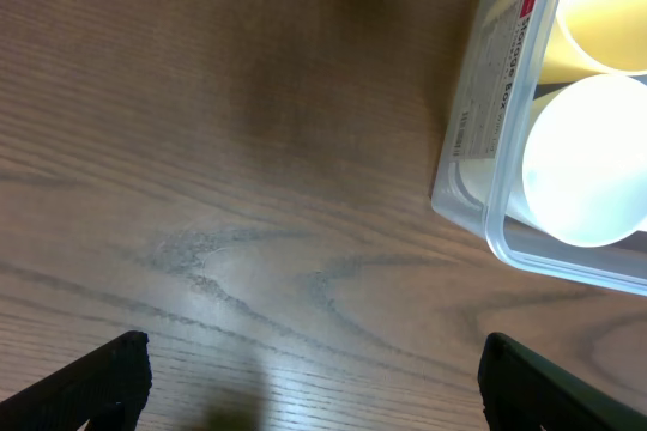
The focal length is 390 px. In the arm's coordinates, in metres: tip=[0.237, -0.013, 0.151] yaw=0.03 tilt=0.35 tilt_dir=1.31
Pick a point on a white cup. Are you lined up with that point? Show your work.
White cup: at (596, 177)
Where the gripper would land: (283, 240)
Offset right in the picture ≈ 0.144 m
Offset up in the picture ≈ 0.044 m
Picture right, in the arm's axes = (cos(yaw), sin(yaw)) = (cos(0.03), sin(0.03)) = (1.000, 0.030)
Picture up, in the arm's axes = (-sin(yaw), cos(yaw)) = (-0.030, 1.000)
Move = offset right * picture right + offset up * picture up = 0.144 * (1.000, 0.030) + 0.044 * (-0.030, 1.000) = (0.143, 0.048) m
Target = tip + move = (0.237, -0.013) + (0.143, 0.048) = (0.380, 0.035) m
Length of the move = sqrt(0.143^2 + 0.048^2) = 0.151 m
Lined up (within 0.02 m)? 0.151 >= 0.02, so no
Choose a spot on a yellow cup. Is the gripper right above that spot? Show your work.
Yellow cup: at (616, 36)
Where the gripper would land: (283, 240)
Offset right in the picture ≈ 0.161 m
Offset up in the picture ≈ 0.114 m
Picture right, in the arm's axes = (cos(yaw), sin(yaw)) = (cos(0.03), sin(0.03)) = (1.000, 0.030)
Picture up, in the arm's axes = (-sin(yaw), cos(yaw)) = (-0.030, 1.000)
Move = offset right * picture right + offset up * picture up = 0.161 * (1.000, 0.030) + 0.114 * (-0.030, 1.000) = (0.158, 0.119) m
Target = tip + move = (0.237, -0.013) + (0.158, 0.119) = (0.395, 0.106) m
Length of the move = sqrt(0.158^2 + 0.119^2) = 0.198 m
Lined up (within 0.02 m)? 0.198 >= 0.02, so no
